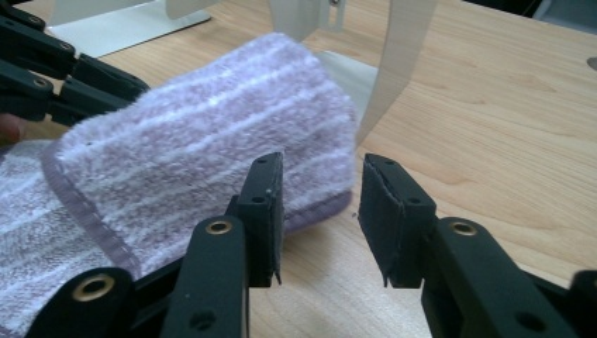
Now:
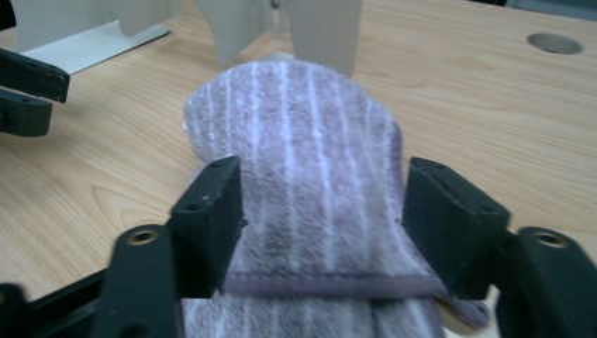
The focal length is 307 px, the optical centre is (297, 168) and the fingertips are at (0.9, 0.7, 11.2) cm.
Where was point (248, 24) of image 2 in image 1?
[304, 19]
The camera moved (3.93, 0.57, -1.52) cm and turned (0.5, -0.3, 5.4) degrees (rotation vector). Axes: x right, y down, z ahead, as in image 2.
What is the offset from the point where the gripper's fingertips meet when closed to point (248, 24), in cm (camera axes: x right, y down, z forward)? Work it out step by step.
Same point in image 1: (304, 19)
Lens distortion: small
Corrected for the turn = (304, 19) rotated by (-0.5, 0.3, -5.4) degrees = (292, 22)
Shift in x = 292 - 248 = 44 px
Pixels from centre = 292 - 297 = -5 px
Depth = (focal length · move right - pixels from centre · move ahead) / shift = (307 · 3.93 - (-5) · (-1.52)) / 44 = (1206.51 - 7.6) / 44 = 1198.91 / 44 = 27.2 cm
Right of the camera = (x - centre x) · depth / focal length = (248 - 297) · 27.2 / 307 = -4.3 cm
Down from the camera = (y - centre y) · depth / focal length = (24 - 168) · 27.2 / 307 = -12.8 cm
From the fingertips = (right, down, depth) - fingertips = (-4.3, -12.8, 27.2) - (0.9, 0.7, 11.2) = (-5.2, -13.5, 16.0) cm
Between the fingers? no
